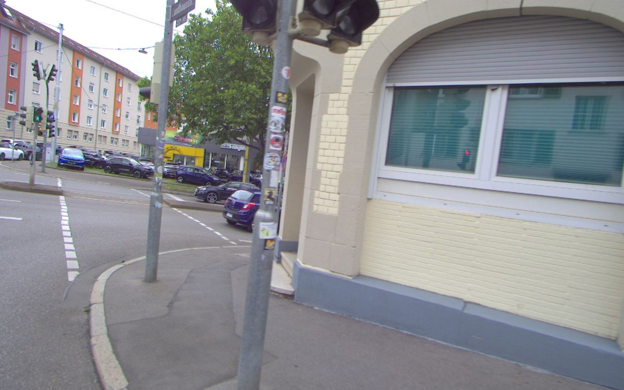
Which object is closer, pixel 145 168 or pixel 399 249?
pixel 399 249

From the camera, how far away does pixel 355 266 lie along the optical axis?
13.7ft

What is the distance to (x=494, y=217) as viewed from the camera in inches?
143

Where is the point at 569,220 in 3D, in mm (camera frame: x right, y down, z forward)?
(2263, 221, 3356)

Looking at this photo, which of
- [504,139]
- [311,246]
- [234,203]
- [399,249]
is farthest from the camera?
[234,203]

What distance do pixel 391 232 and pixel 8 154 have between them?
37.6 m

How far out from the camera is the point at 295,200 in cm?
580

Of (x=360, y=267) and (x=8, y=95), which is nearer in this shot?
(x=360, y=267)

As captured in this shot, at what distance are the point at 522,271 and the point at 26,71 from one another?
62816 millimetres

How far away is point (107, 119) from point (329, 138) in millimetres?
74546

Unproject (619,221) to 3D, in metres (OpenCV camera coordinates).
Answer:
(2.56, 0.22, 3.19)

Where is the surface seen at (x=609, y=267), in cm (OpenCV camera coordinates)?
(249, 59, 320)

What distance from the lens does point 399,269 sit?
4.05 m

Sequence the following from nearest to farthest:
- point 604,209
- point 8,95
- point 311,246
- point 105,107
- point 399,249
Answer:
point 604,209 → point 399,249 → point 311,246 → point 8,95 → point 105,107

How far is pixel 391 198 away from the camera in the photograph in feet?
13.6

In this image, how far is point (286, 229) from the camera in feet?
19.1

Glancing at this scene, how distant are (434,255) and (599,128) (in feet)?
5.77

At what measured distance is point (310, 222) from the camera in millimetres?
4365

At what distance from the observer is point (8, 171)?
2200cm

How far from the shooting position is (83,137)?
61.4 meters

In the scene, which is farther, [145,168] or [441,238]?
[145,168]

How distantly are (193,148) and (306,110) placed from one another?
131ft

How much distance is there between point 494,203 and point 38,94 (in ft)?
209
